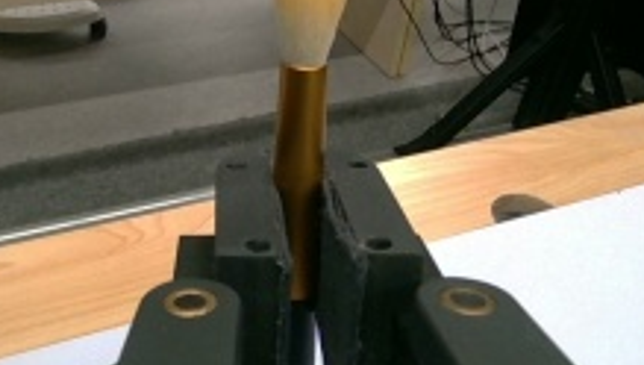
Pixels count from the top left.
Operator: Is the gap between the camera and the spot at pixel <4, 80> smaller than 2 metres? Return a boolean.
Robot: true
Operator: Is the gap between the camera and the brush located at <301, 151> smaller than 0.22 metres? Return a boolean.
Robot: true
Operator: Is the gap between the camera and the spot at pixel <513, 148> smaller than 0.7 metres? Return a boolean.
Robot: true
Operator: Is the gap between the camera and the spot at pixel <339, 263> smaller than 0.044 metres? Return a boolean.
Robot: false
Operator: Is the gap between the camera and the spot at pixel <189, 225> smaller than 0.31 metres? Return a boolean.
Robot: false
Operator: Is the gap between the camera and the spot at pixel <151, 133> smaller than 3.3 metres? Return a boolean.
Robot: true
